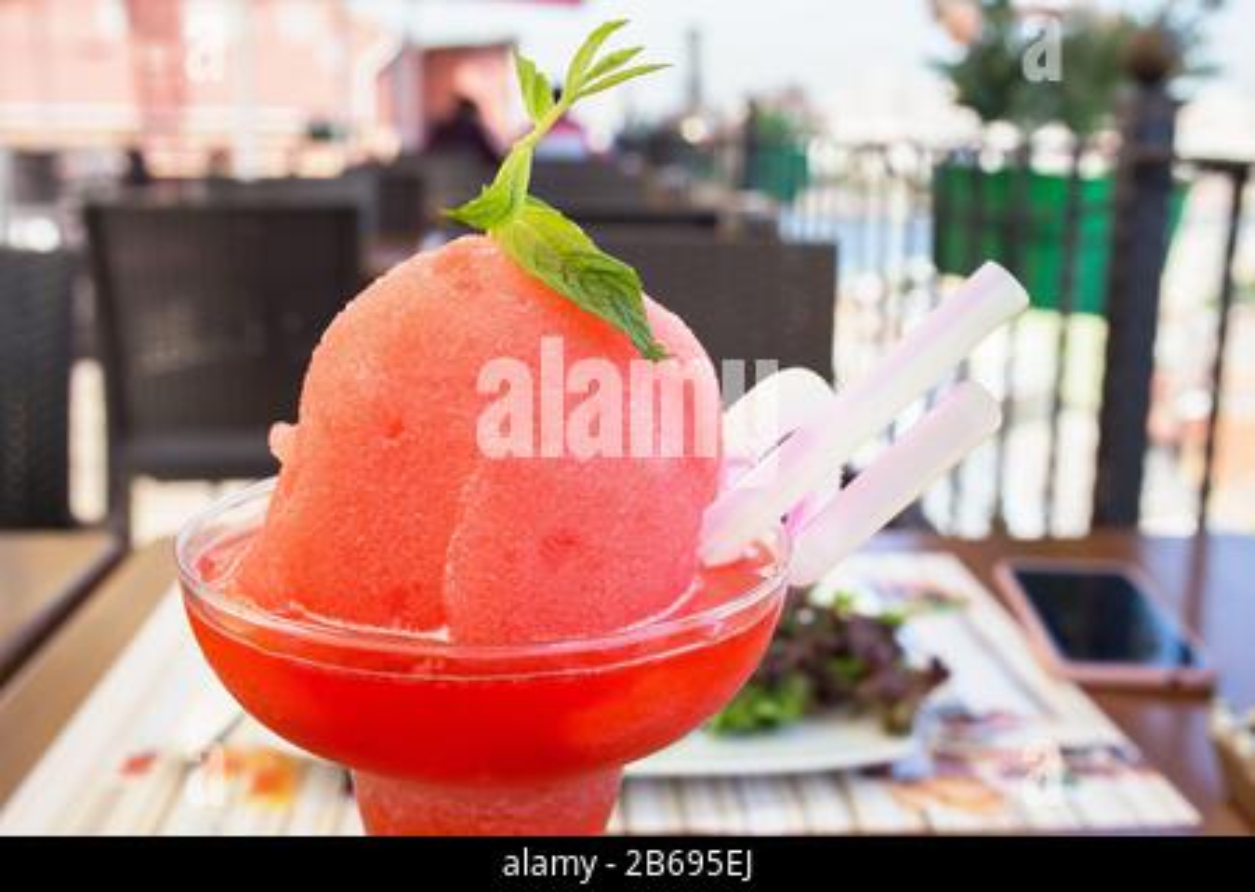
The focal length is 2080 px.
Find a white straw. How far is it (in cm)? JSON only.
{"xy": [860, 411], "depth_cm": 43.4}
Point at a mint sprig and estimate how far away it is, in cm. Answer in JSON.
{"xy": [545, 221], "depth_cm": 42.8}
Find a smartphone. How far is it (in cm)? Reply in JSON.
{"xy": [1103, 625], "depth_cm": 81.8}
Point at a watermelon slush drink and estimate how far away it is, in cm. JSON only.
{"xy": [492, 525], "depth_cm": 41.4}
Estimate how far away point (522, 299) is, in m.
0.421
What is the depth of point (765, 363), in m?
0.473
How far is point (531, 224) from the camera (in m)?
0.427
